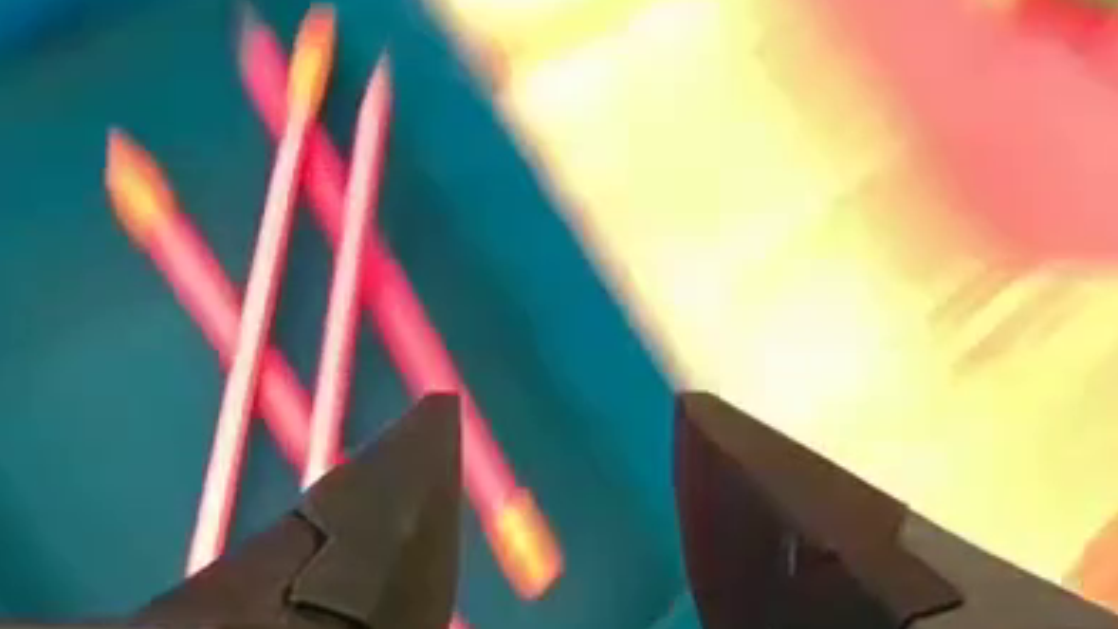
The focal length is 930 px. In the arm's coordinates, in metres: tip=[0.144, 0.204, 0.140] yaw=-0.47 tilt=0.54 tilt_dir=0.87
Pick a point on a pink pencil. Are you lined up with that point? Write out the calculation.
Pink pencil: pixel (513, 525)
Where the gripper would land: (463, 441)
Error right in the picture ~ 0.014 m
Error up in the picture ~ -0.023 m
Picture right, in the arm's axes = (cos(yaw), sin(yaw)) = (cos(-0.47), sin(-0.47)) = (0.892, -0.453)
Picture up, in the arm's axes = (-sin(yaw), cos(yaw)) = (0.453, 0.892)
Move = error right * picture right + error up * picture up = 0.014 * (0.892, -0.453) + (-0.023) * (0.453, 0.892) = (0.002, -0.027) m
Goal = tip + move = (0.144, 0.204) + (0.002, -0.027) = (0.146, 0.177) m
Distance to move = sqrt(0.002**2 + (-0.027)**2) = 0.027 m
Lined up (within 0.02 m)? 0.027 >= 0.02, so no
